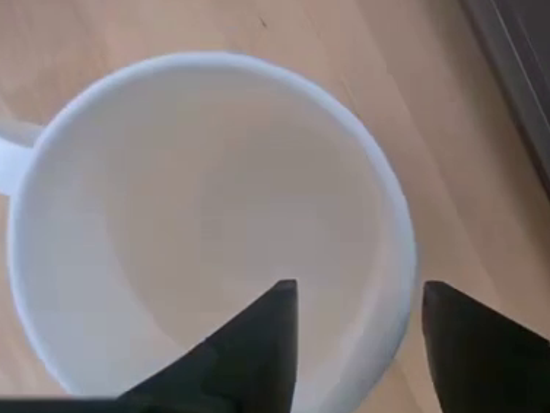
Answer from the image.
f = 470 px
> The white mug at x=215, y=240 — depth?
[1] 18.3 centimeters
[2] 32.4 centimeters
[1] 18.3 centimeters
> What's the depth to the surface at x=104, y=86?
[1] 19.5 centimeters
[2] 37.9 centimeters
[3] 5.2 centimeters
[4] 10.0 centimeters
[4] 10.0 centimeters
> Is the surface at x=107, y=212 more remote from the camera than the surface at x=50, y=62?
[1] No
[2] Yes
[1] No
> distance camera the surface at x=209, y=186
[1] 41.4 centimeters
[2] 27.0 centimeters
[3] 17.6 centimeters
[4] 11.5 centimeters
[3] 17.6 centimeters
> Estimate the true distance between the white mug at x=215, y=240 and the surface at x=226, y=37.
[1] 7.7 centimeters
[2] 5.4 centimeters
[1] 7.7 centimeters
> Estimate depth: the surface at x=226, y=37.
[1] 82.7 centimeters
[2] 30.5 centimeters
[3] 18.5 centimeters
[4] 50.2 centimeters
[3] 18.5 centimeters
